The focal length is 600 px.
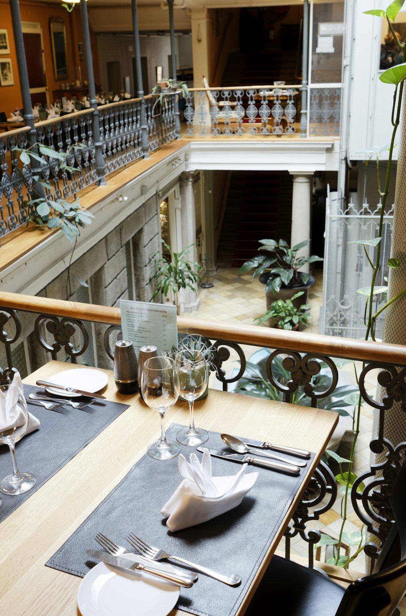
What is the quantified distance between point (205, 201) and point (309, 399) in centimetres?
741

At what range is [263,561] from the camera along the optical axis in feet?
4.25

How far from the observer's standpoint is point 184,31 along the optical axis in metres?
15.8

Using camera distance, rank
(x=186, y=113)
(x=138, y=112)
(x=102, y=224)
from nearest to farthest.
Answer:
(x=102, y=224), (x=138, y=112), (x=186, y=113)

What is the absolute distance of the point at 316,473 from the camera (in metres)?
2.00

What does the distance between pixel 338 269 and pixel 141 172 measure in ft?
8.96

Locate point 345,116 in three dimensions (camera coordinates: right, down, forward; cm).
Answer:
(199, -267, 839)

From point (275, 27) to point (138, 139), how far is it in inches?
446

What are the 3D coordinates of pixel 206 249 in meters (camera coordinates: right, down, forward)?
(0.08, -1.20, 12.41)

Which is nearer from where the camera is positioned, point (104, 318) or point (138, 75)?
point (104, 318)

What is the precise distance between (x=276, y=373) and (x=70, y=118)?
312 centimetres

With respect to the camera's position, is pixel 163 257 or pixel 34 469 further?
pixel 163 257

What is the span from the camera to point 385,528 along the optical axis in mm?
2100

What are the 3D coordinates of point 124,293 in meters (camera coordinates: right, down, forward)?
(-1.00, -0.18, 7.67)

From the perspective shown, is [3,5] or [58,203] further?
[3,5]

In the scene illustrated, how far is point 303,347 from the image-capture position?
1.92 m

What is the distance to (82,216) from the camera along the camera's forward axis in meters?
5.11

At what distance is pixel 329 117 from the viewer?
9.55 m

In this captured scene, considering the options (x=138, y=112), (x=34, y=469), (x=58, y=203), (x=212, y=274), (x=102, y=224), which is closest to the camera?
(x=34, y=469)

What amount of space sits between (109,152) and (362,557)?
492 centimetres

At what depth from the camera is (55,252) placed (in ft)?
16.6

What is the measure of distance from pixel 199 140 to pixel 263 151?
3.61 ft

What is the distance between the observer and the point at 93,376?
2078 millimetres
